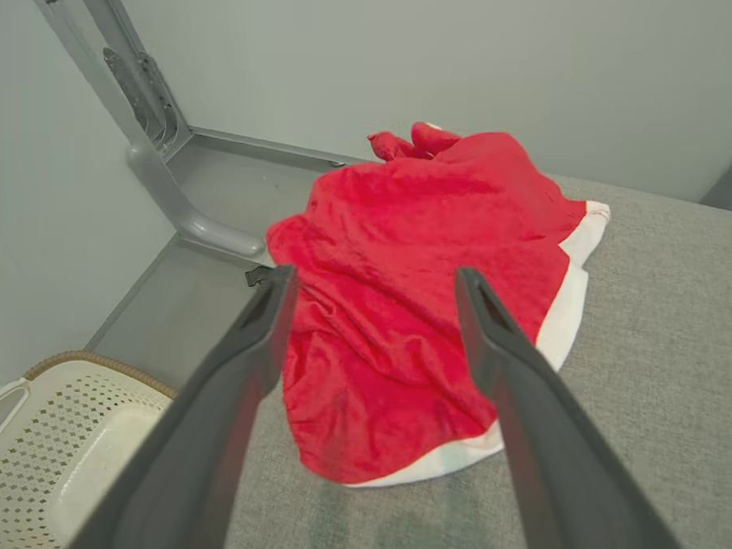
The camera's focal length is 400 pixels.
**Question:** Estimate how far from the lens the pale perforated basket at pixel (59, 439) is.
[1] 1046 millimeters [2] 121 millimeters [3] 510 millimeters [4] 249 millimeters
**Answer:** [3] 510 millimeters

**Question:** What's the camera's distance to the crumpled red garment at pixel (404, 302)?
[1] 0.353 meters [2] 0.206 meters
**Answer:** [2] 0.206 meters

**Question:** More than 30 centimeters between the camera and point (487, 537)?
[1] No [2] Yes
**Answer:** [1] No

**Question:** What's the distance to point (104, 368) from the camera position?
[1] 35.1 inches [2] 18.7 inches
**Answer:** [2] 18.7 inches

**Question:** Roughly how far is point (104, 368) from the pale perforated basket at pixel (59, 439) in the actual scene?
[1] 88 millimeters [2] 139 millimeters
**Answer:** [2] 139 millimeters

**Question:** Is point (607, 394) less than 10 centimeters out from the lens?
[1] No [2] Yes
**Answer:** [1] No

